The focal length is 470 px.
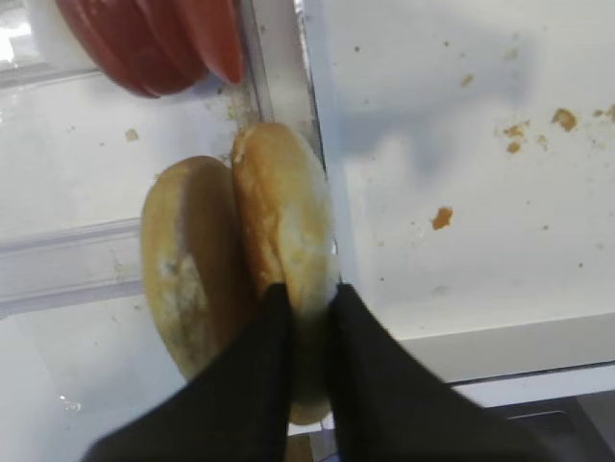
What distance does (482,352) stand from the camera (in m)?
0.228

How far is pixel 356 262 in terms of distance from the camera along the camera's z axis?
222mm

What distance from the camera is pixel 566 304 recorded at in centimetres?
23.0

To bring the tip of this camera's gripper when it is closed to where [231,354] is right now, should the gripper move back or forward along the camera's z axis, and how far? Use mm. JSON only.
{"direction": "back", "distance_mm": 38}

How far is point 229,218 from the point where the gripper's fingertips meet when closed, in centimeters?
3.6

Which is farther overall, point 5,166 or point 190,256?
point 5,166

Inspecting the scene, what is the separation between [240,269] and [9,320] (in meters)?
0.173

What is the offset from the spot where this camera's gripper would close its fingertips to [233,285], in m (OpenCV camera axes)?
(-0.021, -0.008, 0.002)

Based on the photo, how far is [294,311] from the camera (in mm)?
102

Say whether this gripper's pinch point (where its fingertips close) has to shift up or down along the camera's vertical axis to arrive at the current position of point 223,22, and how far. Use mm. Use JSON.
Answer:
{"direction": "up", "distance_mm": 76}

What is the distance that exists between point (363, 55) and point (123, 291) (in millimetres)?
157

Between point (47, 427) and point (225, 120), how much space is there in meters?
0.196

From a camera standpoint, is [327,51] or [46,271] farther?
[46,271]

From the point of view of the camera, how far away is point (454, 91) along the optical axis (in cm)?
19.6

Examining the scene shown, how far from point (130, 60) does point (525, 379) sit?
9.35 inches

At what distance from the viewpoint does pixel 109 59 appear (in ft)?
0.469

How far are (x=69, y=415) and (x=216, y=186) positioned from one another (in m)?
0.198

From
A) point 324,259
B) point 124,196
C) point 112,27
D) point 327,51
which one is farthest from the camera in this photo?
point 124,196

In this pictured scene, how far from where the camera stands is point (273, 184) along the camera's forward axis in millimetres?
107

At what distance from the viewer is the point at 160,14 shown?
13.8 cm

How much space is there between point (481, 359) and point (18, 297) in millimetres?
225

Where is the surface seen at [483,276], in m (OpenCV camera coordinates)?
(0.083, 0.032, 0.225)

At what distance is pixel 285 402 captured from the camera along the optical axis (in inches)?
3.77

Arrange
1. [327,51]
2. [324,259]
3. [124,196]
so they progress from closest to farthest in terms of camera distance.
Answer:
[324,259] → [327,51] → [124,196]

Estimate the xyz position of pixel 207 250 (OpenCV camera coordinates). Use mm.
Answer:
(-25, 10, 118)

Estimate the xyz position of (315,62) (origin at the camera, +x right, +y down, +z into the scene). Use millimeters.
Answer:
(3, -60, 192)

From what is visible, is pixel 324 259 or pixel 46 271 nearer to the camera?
pixel 324 259
